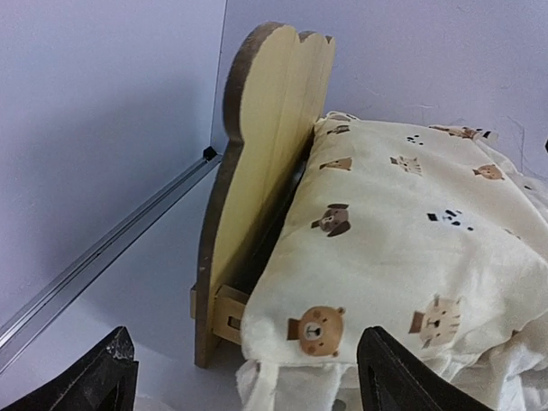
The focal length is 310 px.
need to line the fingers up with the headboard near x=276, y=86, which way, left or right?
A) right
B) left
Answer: A) right
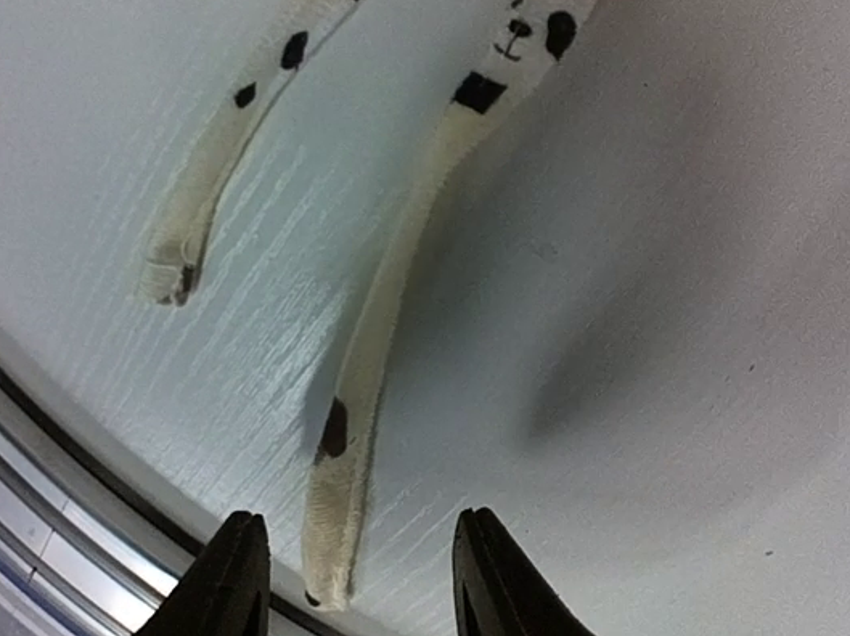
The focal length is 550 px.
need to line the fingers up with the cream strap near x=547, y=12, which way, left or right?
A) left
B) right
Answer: B) right
